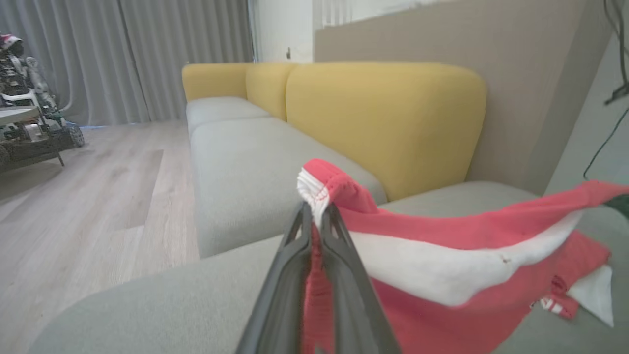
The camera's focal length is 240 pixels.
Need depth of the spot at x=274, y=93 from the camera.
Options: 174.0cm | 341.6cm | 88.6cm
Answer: 174.0cm
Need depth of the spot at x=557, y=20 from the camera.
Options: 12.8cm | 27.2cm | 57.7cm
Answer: 57.7cm
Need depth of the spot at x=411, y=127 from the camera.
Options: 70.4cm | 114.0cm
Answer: 70.4cm
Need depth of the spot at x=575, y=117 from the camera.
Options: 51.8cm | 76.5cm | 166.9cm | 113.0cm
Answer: 76.5cm
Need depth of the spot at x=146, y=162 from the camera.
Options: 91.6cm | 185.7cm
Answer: 185.7cm
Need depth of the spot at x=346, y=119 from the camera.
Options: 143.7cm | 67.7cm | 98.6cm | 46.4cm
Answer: 98.6cm
